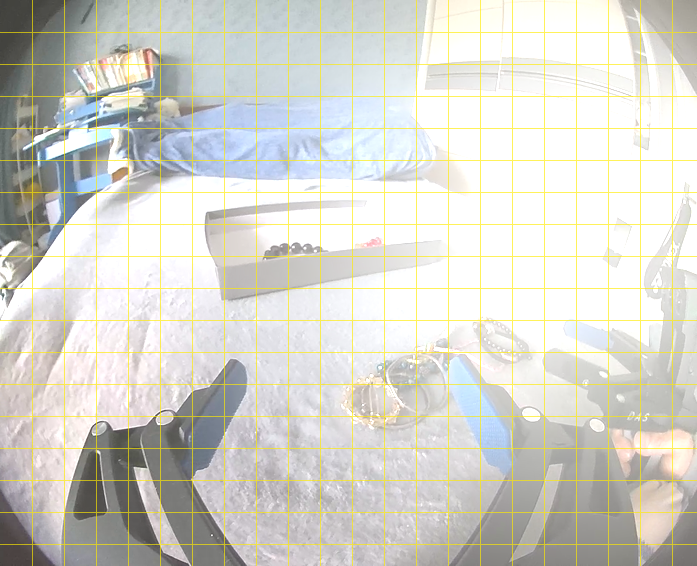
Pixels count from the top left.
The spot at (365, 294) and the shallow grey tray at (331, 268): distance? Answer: 1.8 in
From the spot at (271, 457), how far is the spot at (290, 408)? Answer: 1.5 in
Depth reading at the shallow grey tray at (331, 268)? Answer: 11.1 in
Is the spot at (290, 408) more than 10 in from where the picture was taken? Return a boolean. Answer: false
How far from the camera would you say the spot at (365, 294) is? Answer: 11.0 in
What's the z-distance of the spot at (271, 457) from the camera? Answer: 4.8 in
